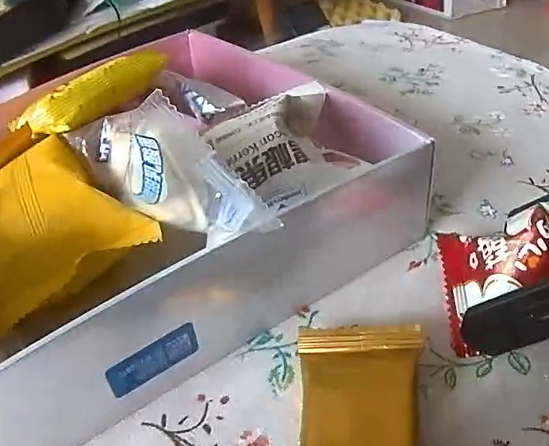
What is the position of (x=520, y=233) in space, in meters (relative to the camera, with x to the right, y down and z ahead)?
(0.082, 0.002, 0.188)

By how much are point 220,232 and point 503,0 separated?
155.6 cm

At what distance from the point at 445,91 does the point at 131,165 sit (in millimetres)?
229

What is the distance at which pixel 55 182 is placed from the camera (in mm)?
216

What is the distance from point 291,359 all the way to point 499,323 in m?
0.071

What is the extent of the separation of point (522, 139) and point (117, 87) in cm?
21.0

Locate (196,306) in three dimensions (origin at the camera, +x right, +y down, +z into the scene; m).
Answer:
(-0.024, 0.025, 0.182)

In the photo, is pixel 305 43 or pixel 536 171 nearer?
pixel 536 171

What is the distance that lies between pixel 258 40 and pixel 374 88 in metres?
0.962

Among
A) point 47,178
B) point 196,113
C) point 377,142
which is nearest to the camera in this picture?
point 47,178

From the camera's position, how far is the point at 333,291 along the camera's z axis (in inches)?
8.73

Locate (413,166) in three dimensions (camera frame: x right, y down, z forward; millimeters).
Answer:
(51, -22, 216)

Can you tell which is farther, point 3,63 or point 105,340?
point 3,63

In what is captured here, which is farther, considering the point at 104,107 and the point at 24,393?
the point at 104,107

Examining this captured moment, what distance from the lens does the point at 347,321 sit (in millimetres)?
209

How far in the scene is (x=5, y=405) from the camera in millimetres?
153

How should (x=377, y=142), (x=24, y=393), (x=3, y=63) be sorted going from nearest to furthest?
(x=24, y=393) < (x=377, y=142) < (x=3, y=63)

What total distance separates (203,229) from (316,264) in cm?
4.3

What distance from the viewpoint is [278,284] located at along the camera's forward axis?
201mm

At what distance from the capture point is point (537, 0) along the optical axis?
5.055ft

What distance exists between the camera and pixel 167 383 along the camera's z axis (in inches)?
7.46

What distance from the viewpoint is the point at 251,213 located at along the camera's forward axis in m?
0.184

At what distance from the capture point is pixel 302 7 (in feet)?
3.449
